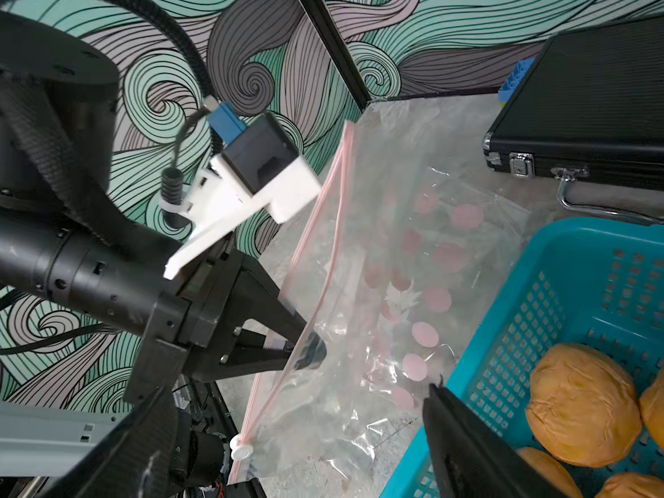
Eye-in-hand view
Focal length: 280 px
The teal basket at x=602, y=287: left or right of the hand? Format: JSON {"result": "right"}
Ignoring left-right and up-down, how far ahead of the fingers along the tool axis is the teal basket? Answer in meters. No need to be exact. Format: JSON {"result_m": 0.16}
